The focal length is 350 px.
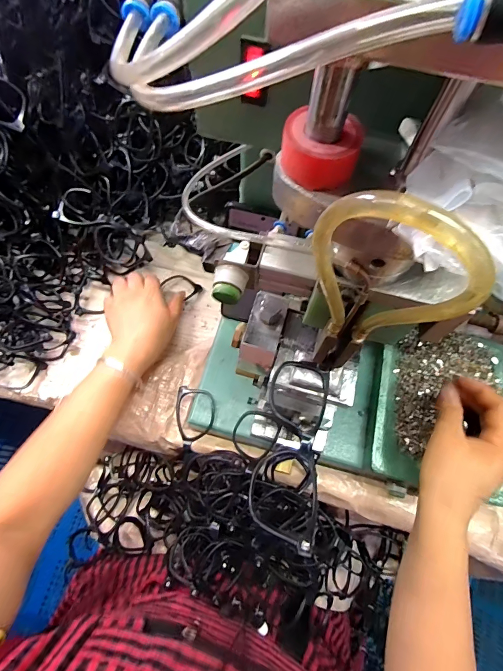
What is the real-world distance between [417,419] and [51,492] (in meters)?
0.411

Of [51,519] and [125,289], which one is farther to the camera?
[125,289]

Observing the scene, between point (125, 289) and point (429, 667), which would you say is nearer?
point (429, 667)

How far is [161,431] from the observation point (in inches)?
18.26

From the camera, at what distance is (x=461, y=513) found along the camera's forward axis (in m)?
0.311

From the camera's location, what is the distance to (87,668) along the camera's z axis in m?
0.236

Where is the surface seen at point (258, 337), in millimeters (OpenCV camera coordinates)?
(6, 1, 312)

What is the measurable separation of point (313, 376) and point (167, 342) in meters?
0.241

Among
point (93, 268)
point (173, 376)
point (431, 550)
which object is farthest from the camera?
point (93, 268)

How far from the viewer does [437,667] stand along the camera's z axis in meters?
0.296

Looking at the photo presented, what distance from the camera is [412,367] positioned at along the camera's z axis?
0.443m

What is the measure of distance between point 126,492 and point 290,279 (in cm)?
48.5

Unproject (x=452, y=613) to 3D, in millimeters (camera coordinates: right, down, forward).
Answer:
(173, 240, 305)

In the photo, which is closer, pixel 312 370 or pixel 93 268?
pixel 312 370

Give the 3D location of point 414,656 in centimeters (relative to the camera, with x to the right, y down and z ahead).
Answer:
(14.2, 28.1, 30.9)

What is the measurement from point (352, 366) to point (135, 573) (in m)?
0.391

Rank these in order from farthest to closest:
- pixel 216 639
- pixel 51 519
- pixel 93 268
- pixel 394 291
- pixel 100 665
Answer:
pixel 93 268 → pixel 51 519 → pixel 216 639 → pixel 100 665 → pixel 394 291

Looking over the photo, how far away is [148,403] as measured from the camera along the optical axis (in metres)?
0.470

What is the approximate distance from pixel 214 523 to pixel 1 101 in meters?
0.569

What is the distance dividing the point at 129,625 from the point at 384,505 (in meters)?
0.308

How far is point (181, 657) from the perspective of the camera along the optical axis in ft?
0.851

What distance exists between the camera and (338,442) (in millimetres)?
432

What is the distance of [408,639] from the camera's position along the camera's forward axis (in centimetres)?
31.8
